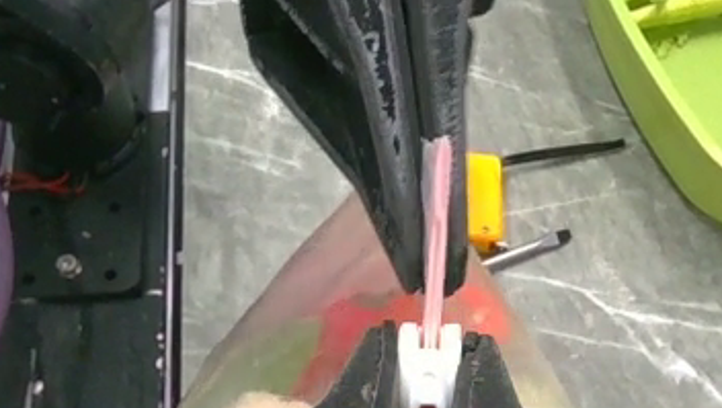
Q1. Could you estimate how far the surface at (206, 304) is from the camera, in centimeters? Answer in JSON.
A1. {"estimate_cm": 47.9}

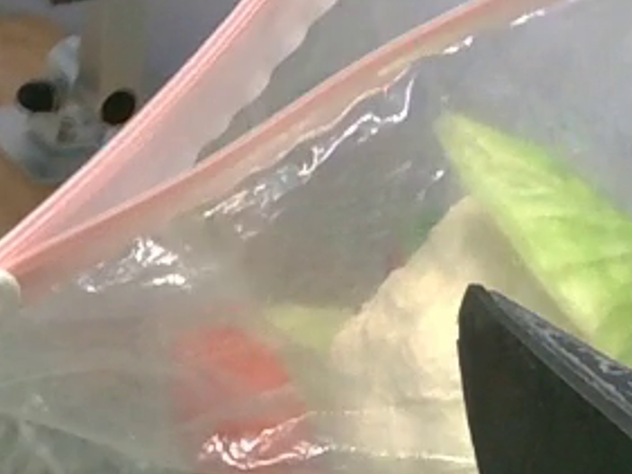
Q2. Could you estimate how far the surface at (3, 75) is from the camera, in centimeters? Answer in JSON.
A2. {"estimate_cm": 71.5}

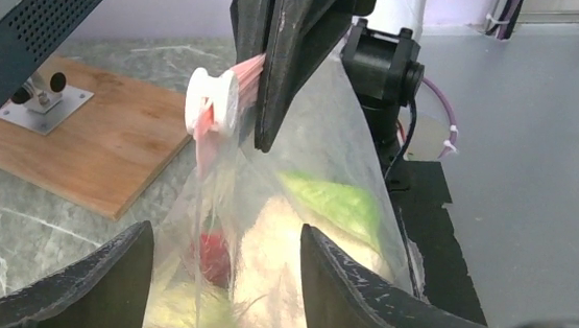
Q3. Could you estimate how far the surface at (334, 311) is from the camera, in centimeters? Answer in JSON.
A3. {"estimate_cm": 9.1}

